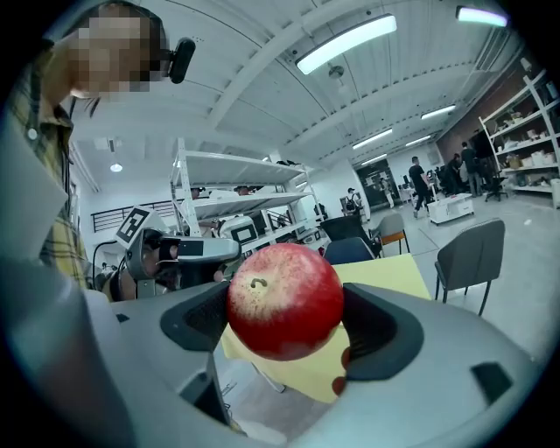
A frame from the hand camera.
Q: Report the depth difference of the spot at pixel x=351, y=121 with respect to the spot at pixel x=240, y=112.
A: Around 0.92 m deeper.
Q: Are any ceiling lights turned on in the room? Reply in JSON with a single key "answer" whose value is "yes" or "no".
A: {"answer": "yes"}
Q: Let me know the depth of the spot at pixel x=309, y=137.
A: It's roughly 2.74 m from the lens.
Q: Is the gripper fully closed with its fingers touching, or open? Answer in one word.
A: Open
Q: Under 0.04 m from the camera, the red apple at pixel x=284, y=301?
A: No.
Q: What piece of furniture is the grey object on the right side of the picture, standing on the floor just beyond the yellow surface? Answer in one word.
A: Chair
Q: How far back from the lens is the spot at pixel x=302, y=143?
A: 2.92 m or so.
